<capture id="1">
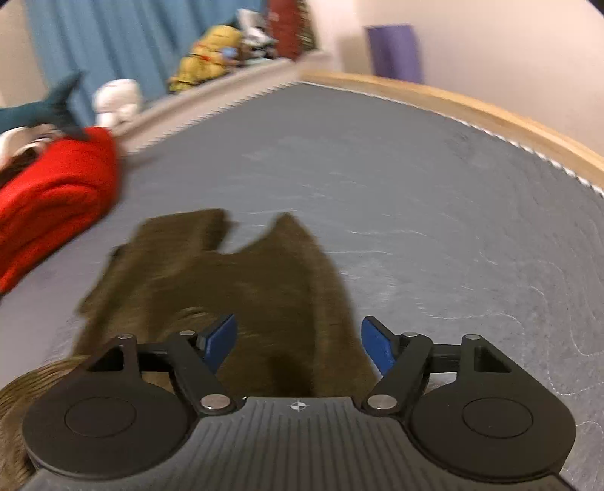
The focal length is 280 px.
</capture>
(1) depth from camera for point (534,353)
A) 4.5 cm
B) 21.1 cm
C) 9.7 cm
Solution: B
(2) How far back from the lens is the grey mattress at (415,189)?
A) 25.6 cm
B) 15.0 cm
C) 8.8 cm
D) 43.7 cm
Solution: D
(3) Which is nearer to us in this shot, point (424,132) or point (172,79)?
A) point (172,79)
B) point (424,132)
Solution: B
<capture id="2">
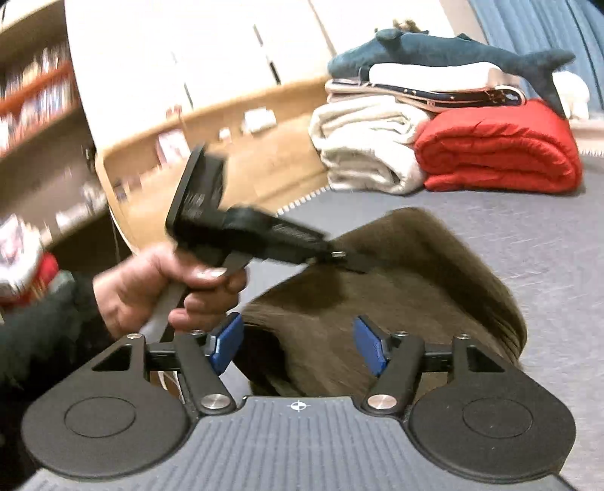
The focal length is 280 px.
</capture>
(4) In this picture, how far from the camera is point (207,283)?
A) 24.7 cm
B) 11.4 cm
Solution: A
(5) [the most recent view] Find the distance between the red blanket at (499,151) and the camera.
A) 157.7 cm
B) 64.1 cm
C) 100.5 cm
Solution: B
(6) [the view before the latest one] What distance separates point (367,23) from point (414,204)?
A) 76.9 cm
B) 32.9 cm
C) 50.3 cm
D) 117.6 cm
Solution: D
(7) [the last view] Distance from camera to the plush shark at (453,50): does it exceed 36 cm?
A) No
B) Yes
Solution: B
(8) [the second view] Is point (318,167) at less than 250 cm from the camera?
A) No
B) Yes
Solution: B
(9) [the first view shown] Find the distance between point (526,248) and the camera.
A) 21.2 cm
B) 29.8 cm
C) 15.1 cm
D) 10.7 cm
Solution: B
